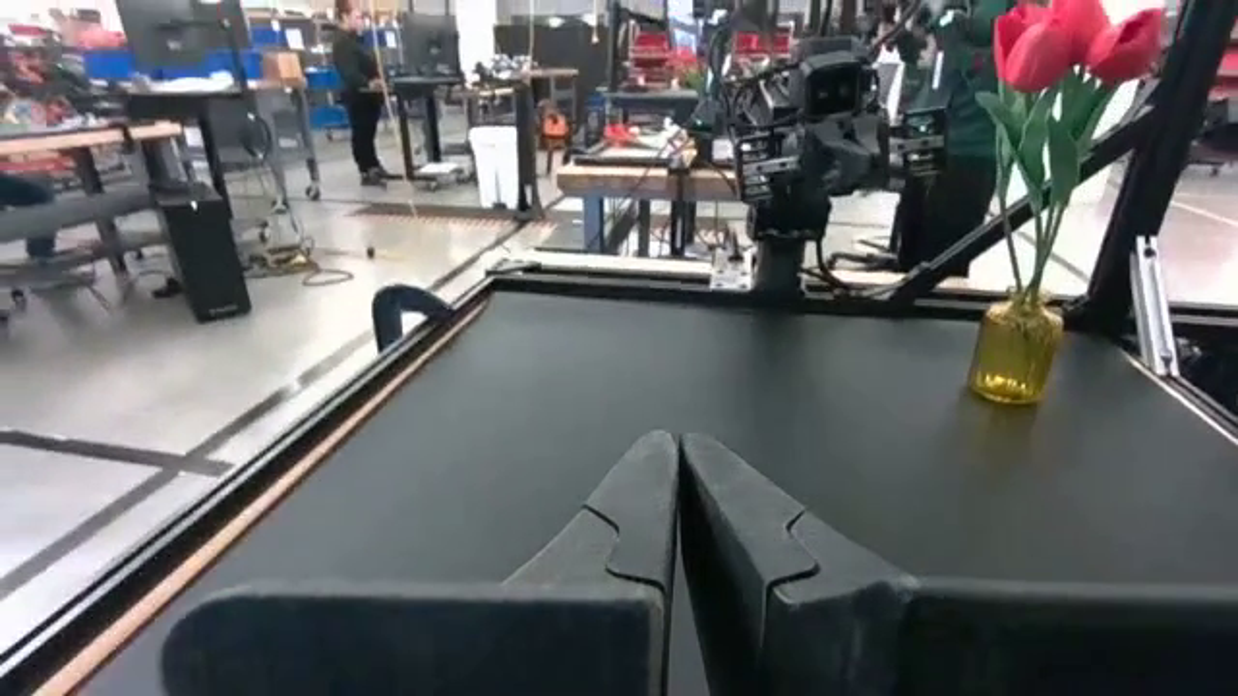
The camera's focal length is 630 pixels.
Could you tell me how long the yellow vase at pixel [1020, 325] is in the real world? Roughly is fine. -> 98 mm
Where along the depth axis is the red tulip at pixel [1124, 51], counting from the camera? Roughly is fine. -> 359 mm
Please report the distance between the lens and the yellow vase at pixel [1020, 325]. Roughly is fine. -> 533 mm
